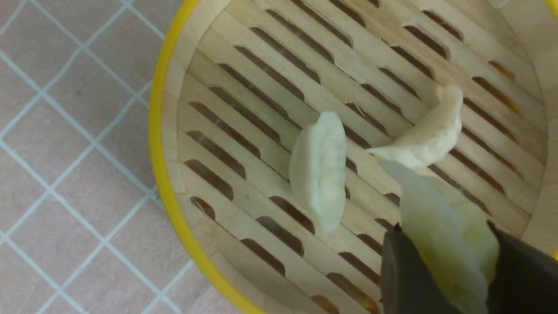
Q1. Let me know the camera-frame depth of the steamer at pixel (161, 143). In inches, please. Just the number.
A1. 7.5

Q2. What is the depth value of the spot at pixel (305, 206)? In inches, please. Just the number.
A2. 8.3

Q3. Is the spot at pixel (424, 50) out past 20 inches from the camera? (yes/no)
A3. no

